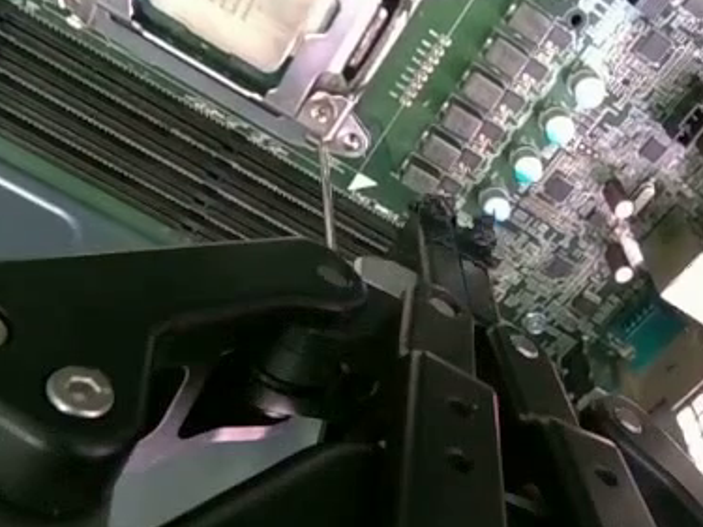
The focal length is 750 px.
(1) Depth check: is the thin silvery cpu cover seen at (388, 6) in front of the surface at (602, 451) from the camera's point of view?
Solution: No.
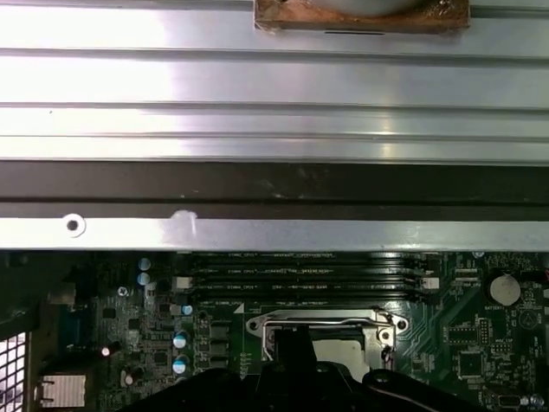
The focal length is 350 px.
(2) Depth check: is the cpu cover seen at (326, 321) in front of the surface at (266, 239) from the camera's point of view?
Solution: No.
